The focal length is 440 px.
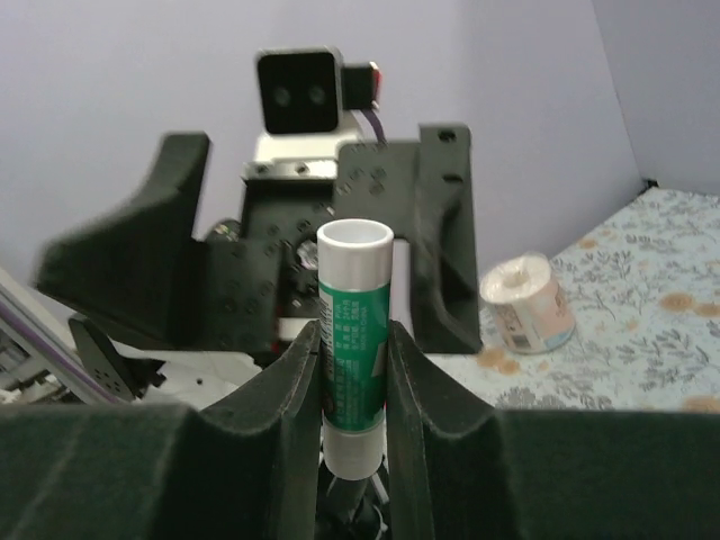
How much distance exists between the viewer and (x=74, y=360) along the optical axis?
0.655 m

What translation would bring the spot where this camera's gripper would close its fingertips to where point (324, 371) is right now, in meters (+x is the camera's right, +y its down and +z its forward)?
(-0.009, 0.008, -0.027)

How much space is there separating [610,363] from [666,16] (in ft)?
1.764

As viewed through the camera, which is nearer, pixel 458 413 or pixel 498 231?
pixel 458 413

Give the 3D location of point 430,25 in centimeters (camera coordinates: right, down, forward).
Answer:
(10.9, -39.1, 68.7)

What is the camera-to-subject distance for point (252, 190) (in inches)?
8.61

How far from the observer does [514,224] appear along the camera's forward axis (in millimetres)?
833

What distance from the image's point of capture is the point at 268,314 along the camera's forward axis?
18.0cm

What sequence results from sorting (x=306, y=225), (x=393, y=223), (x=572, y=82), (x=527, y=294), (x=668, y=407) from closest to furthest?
1. (x=393, y=223)
2. (x=306, y=225)
3. (x=668, y=407)
4. (x=527, y=294)
5. (x=572, y=82)

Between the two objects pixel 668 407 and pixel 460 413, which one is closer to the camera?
pixel 460 413

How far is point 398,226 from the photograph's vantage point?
0.617 ft

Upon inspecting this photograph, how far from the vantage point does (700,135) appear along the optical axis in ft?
2.379

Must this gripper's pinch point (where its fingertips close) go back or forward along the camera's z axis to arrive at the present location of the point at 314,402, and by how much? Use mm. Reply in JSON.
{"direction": "back", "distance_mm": 43}

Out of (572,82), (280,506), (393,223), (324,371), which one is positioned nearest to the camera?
(280,506)

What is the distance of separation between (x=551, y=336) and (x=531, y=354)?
45mm

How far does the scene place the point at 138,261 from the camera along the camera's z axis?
0.143 m

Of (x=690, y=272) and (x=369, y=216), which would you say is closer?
(x=369, y=216)

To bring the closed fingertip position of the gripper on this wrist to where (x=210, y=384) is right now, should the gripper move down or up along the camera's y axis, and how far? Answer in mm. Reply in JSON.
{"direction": "down", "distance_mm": 94}

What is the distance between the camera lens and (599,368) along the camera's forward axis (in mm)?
579

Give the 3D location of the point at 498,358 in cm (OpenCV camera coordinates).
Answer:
(21.5, 12.9, 68.6)

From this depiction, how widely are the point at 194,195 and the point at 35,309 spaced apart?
0.613m

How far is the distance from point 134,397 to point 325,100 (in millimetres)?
374

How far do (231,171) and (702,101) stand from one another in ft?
2.453

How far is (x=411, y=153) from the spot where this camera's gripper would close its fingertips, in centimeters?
9.4

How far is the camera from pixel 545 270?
62.1 centimetres

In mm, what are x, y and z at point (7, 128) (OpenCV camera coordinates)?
(-466, -193, 577)

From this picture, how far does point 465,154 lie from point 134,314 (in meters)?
0.137
